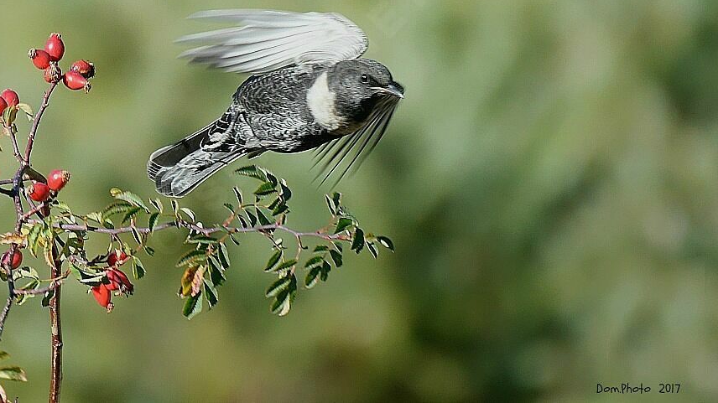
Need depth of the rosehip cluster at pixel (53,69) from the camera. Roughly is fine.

0.9 m

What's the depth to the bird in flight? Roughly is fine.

1.1 m

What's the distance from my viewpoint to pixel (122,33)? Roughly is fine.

1.4 m

